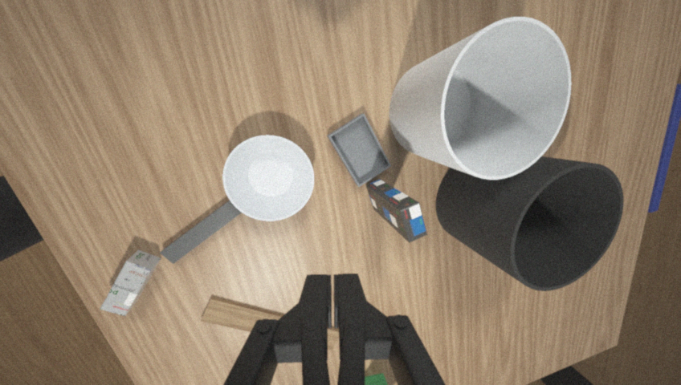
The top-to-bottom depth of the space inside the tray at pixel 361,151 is 0.3 inches.
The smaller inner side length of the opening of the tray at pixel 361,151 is 1.6 inches.
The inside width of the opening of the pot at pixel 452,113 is 4.3 inches.
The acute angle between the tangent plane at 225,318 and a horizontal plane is 0 deg.
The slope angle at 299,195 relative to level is 49 deg.
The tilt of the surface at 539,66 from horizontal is 87 deg.
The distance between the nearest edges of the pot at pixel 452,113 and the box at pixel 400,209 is 1.6 inches.
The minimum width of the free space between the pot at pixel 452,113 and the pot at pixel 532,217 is 0.6 inches.
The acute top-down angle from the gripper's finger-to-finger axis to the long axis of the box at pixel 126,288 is 56 deg.
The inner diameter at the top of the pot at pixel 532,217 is 4.6 inches.
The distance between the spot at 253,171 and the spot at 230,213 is 1.9 inches.
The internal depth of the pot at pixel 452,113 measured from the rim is 3.9 inches.
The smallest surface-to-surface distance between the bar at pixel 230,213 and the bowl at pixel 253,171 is 0.6 inches.
